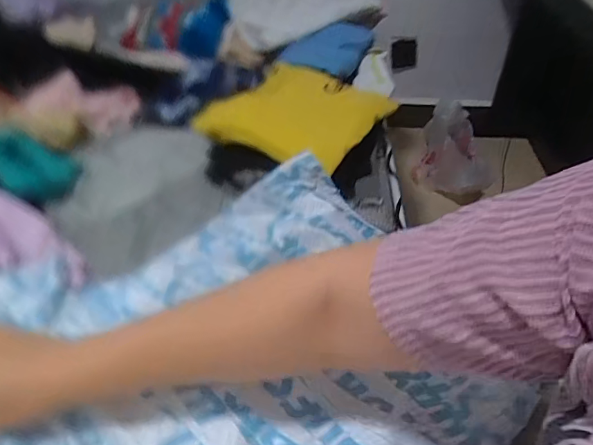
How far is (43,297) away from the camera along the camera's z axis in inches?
20.79

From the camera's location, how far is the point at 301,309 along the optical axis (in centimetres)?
36.2

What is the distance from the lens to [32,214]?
585mm

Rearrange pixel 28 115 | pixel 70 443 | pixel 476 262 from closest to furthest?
pixel 476 262, pixel 70 443, pixel 28 115

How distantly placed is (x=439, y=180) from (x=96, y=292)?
3.885 ft

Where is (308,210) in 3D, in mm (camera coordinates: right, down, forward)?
(16, -16, 600)

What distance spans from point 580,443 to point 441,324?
0.097m

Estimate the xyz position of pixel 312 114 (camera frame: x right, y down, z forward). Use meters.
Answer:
(0.029, -0.195, 0.839)

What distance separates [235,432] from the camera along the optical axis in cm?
42.1

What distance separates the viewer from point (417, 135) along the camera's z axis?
1.581 m

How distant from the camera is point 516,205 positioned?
11.35 inches

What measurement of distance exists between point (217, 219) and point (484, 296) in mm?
413

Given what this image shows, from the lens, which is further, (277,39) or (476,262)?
(277,39)

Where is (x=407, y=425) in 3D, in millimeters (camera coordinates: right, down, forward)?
(103, 187, 429)

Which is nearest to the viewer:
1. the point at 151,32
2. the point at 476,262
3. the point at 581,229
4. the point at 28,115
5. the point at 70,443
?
the point at 581,229

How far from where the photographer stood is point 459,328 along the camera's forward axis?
296 mm

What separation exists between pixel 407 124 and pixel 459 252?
4.796 feet

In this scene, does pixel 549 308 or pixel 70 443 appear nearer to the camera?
pixel 549 308

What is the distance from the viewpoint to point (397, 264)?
33.1 cm

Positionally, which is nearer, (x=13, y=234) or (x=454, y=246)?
(x=454, y=246)

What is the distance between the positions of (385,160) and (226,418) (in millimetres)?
477

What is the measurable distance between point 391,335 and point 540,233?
121mm

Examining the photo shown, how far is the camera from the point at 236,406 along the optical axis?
434 mm
